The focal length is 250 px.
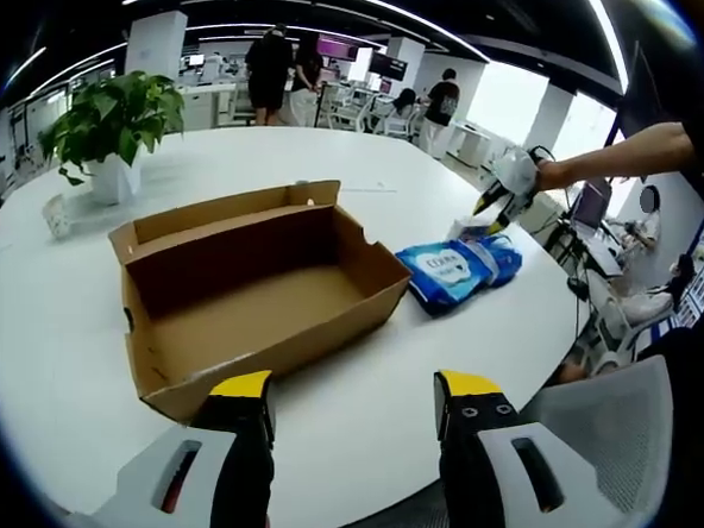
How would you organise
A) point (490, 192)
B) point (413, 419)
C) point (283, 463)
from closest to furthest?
point (283, 463) < point (413, 419) < point (490, 192)

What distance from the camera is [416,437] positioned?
21.6 centimetres

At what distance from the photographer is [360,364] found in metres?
0.273

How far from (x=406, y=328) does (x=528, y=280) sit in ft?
1.262

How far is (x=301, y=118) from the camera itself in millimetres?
2543

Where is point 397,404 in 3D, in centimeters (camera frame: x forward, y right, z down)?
(24.3, 5.0, 15.5)

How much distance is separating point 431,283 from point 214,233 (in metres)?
0.284

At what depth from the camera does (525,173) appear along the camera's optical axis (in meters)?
0.315

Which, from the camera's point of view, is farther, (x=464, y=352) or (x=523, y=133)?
(x=523, y=133)

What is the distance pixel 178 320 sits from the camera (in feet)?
0.819

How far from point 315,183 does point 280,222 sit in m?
0.115

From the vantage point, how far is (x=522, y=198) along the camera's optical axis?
1.212 feet

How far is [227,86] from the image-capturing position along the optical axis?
2.217 meters

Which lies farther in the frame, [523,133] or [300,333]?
[523,133]

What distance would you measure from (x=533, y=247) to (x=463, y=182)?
397 mm

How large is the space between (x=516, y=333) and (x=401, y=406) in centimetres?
26.0

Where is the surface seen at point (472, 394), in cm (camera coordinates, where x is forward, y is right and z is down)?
(8.1, 4.7, 5.2)

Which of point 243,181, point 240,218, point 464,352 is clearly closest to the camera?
point 464,352

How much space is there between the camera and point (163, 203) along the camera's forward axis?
406mm

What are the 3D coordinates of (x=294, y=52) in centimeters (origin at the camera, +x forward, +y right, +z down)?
(191.9, -63.1, -224.8)

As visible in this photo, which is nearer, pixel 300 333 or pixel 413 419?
pixel 300 333

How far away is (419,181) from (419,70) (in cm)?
690.1

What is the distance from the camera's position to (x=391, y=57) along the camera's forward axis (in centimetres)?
285.6
